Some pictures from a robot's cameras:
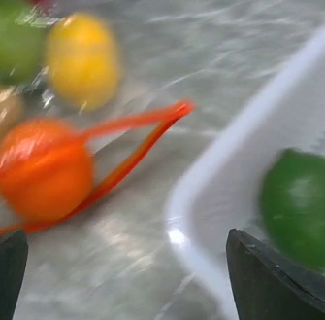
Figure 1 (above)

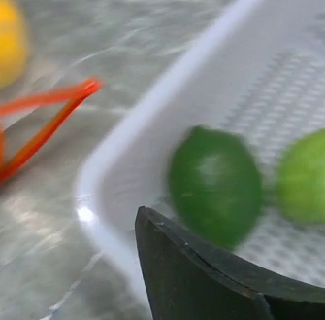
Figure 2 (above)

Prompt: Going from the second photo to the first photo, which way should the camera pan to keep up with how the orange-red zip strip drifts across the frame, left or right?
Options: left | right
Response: right

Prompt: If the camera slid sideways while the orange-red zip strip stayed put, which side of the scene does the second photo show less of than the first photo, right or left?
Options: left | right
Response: left

